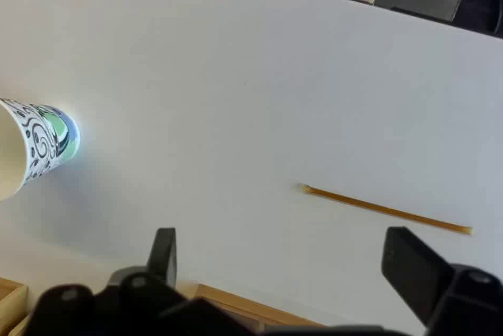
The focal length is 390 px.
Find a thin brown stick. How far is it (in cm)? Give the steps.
Pixel: (464, 230)
Endpoints: (302, 187), (471, 232)
Size in pixels = √((471 − 302)² + (232 − 187)²) = 175 px
Actual size ≈ 16.5 cm
Depth = focal length × actual size ÷ size in pixels = 390 × 16.5 ÷ 175 = 36.8 cm
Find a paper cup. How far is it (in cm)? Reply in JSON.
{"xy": [0, 139], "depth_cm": 33.5}
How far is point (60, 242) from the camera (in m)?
0.443
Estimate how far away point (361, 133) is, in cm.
36.4
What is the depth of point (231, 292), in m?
0.425
